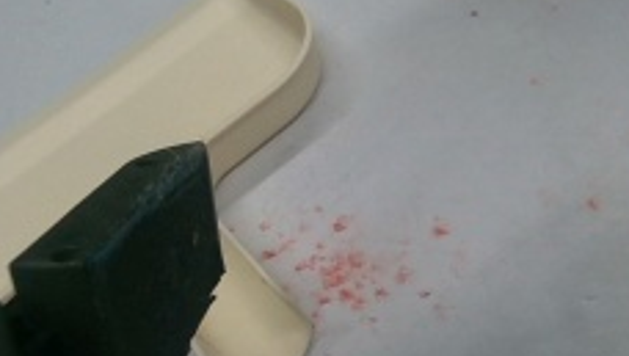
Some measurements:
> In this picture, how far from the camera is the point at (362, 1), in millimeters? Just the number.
255
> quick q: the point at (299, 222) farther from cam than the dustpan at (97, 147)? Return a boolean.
False
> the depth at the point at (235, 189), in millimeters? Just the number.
217
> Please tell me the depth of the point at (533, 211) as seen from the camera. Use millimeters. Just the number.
171
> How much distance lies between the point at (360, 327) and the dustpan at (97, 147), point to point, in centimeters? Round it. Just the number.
14
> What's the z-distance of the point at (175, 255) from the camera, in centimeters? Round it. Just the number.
9
